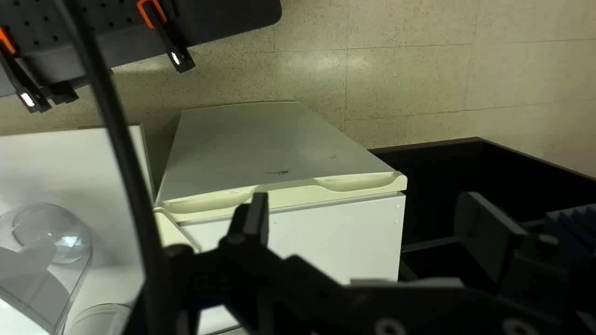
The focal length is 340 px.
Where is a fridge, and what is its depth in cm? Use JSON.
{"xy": [259, 147], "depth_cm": 83.8}
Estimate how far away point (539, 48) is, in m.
1.559
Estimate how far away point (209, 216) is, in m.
0.606
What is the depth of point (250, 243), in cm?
11.4
